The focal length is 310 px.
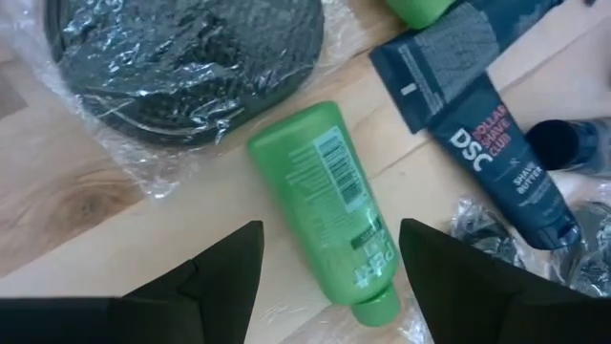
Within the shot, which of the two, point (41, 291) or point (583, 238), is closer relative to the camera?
point (41, 291)

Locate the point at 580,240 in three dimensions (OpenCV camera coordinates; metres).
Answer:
(0.185, 0.044, 0.207)

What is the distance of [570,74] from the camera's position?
19.7 centimetres

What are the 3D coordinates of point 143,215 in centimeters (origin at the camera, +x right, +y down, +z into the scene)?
(-6.2, 1.5, 11.6)

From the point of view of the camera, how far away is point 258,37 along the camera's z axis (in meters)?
0.114

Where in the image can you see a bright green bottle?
[329, 215]

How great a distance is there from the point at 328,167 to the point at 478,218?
110 mm

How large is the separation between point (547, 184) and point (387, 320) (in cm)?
11.3

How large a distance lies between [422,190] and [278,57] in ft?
0.327

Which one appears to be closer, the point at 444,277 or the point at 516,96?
the point at 444,277

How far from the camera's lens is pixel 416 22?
134 mm

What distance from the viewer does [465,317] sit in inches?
2.80

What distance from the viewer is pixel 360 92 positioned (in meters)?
0.143

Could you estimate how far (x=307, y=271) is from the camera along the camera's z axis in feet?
0.473

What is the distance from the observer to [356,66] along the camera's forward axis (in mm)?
140

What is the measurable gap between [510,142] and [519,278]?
12.1cm

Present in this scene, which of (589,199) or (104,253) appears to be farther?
(589,199)

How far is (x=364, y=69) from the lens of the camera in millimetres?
142
